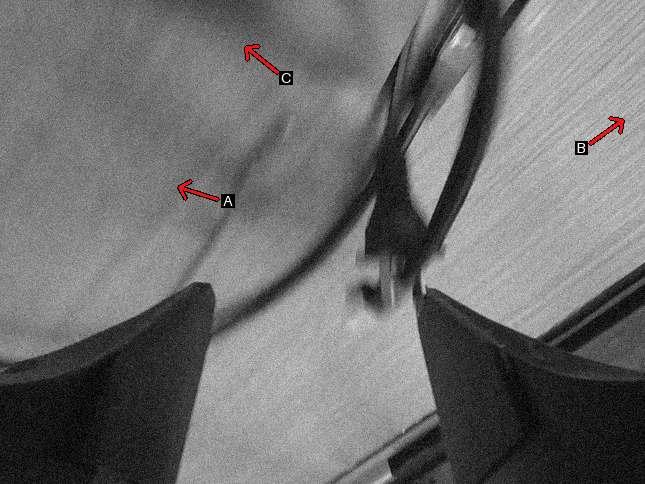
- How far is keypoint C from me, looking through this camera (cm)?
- 13.3 centimeters.
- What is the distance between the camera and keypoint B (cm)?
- 17.7 centimeters.
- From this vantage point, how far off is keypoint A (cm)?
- 15.4 centimeters.
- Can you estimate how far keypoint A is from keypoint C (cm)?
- 5.7 centimeters.
